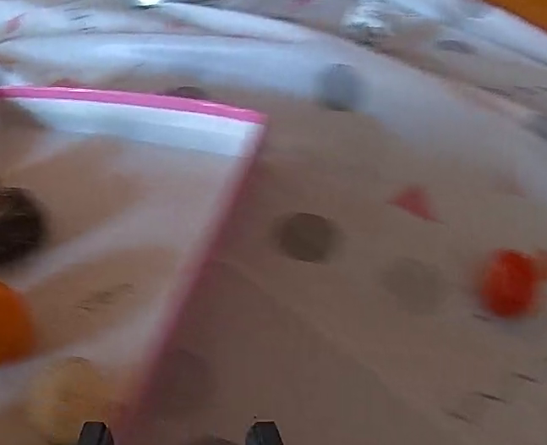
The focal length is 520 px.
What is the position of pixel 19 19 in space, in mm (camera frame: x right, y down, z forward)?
(-236, -208, 440)

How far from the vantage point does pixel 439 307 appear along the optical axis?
23.2 cm

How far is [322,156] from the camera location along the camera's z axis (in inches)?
11.51

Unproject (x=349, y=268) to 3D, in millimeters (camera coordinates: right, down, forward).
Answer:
(36, 21, 242)

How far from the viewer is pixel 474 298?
0.237m

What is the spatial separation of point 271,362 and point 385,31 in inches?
10.48

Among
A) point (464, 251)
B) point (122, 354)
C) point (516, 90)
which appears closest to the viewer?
point (122, 354)

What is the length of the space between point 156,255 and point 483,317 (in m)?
0.157

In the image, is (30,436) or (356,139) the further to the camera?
(356,139)

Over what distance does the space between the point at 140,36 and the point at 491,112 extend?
0.819 ft

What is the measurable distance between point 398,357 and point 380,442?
39 millimetres

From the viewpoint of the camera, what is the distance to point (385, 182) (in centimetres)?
28.1

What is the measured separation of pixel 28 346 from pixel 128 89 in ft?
0.670

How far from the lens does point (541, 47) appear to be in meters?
0.364

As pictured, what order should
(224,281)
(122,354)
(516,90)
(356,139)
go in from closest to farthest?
(122,354)
(224,281)
(356,139)
(516,90)

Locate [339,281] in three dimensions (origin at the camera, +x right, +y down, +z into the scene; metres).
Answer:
(0.031, 0.026, 0.237)

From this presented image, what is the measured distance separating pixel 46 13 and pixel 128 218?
298mm

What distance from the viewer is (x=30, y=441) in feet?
0.576

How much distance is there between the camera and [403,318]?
22.7cm

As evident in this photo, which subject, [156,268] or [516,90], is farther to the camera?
[516,90]

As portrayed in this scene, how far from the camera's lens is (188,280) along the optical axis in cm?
19.6

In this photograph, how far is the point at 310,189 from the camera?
27.4 centimetres

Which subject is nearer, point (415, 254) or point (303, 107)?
point (415, 254)
